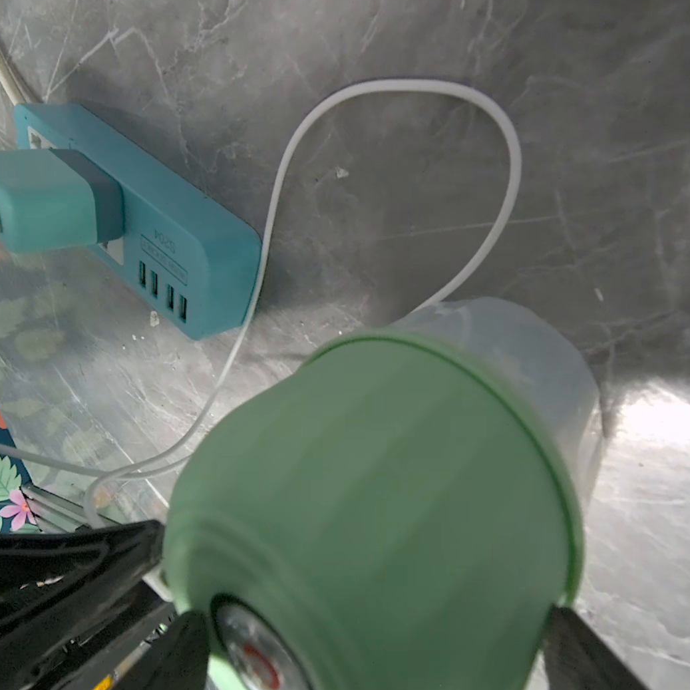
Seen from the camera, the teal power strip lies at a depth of 188 mm.
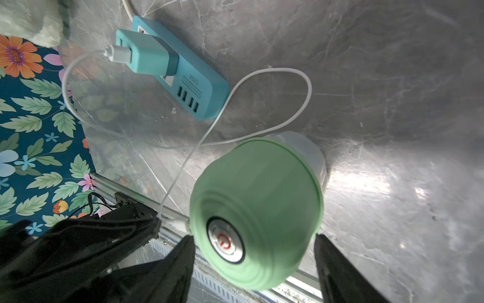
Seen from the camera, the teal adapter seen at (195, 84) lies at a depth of 194 mm.
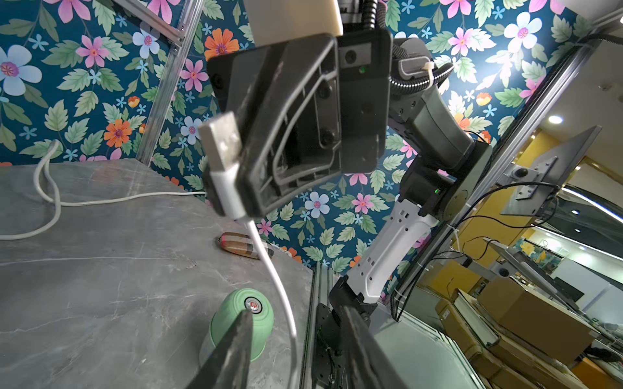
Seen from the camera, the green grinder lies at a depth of 322 mm.
